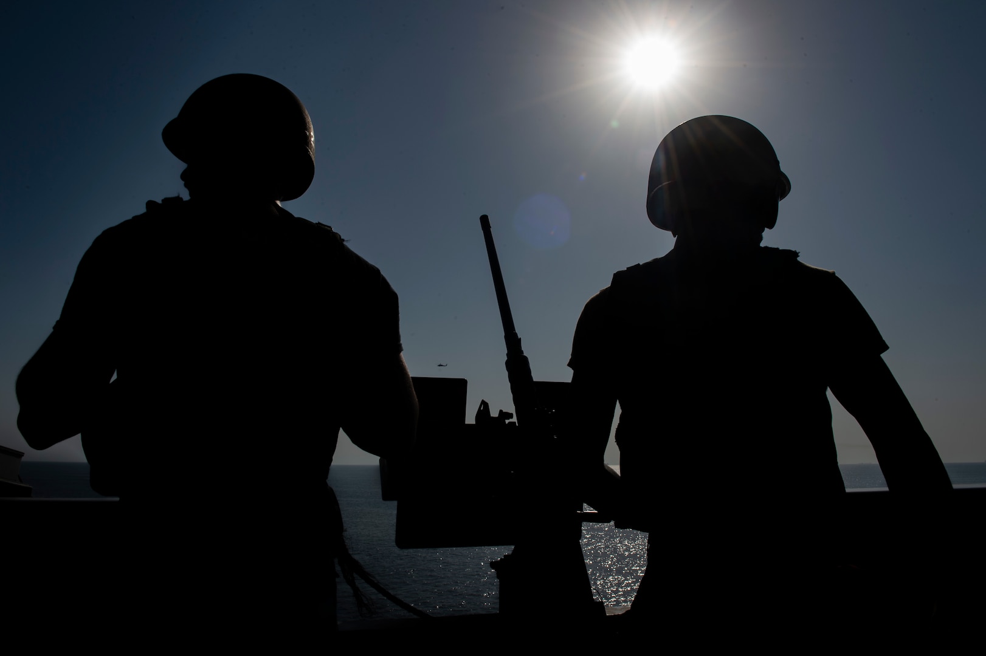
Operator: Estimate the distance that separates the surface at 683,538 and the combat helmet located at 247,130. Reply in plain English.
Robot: I'd say 40.6 in.
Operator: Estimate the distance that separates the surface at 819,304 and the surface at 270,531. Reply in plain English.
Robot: Around 37.1 in.
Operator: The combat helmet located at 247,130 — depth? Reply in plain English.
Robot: Around 39.9 in.
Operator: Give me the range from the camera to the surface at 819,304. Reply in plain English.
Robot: Looks like 37.9 in.
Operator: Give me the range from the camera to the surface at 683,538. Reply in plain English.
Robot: 37.1 in.
